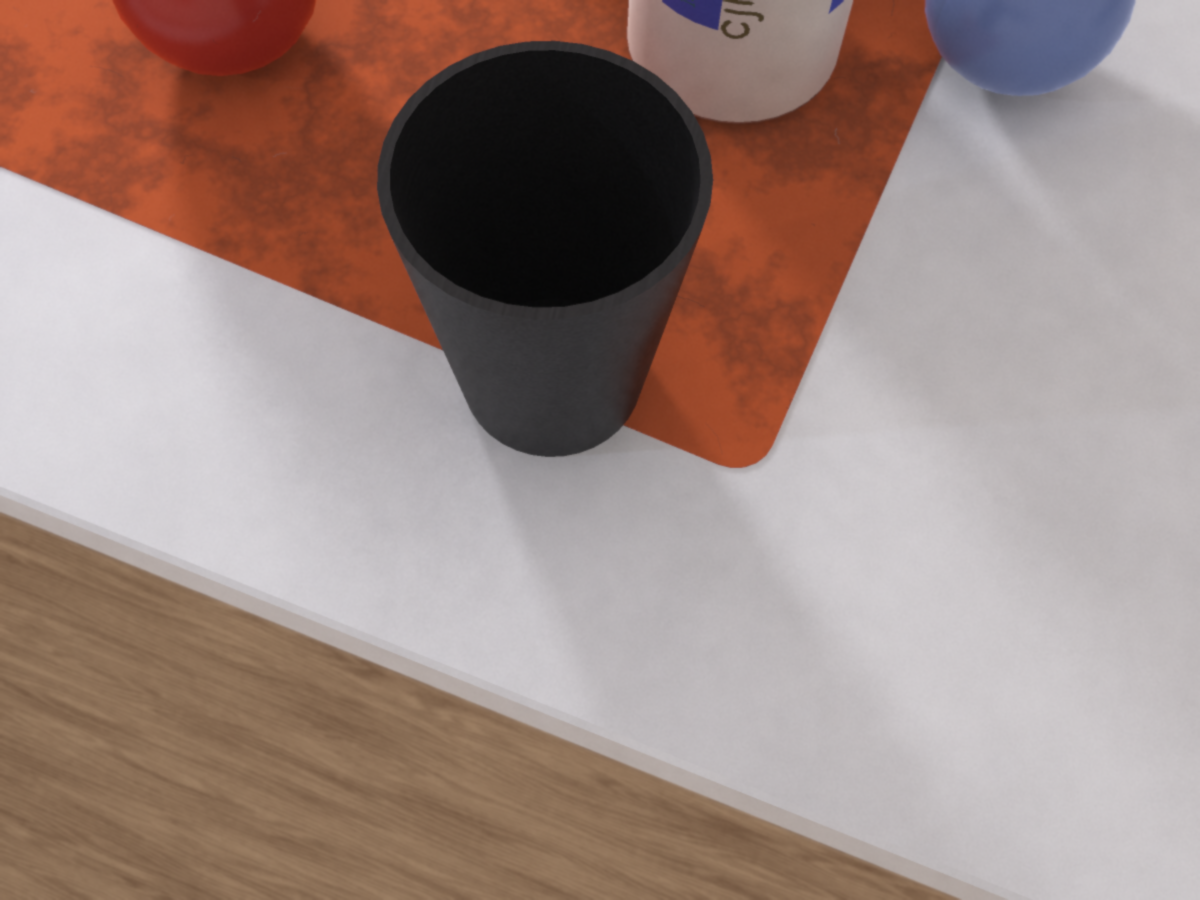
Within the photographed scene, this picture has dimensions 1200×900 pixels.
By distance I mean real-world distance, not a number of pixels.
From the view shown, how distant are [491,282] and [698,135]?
0.10 meters

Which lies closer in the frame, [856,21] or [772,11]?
[772,11]

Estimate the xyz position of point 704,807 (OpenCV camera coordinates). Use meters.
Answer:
(0.102, 0.348, 1.267)

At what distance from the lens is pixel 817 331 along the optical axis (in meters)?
0.41

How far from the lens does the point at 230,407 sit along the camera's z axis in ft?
1.31

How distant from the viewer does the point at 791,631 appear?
37.5cm

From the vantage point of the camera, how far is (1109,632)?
1.235 feet

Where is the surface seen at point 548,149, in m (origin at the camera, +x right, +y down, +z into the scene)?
(-0.014, -0.082, 0.355)

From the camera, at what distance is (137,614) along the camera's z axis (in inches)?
52.56

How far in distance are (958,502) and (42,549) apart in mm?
1194

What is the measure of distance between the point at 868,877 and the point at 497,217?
1.03 m

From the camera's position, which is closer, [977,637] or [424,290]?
[424,290]

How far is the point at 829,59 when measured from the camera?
1.424 feet

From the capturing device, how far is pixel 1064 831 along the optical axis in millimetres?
353

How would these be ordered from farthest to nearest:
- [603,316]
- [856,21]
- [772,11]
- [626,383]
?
1. [856,21]
2. [772,11]
3. [626,383]
4. [603,316]

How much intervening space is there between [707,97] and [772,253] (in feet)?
0.19

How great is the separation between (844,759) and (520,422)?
0.13 m

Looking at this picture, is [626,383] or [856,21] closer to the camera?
[626,383]

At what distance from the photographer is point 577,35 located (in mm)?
461

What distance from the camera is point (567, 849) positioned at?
124.9 cm

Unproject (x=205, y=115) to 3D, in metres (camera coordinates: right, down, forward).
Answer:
(-0.134, -0.114, 0.444)

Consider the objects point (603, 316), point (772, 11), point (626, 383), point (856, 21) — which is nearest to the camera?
point (603, 316)

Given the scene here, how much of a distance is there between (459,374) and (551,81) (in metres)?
0.08
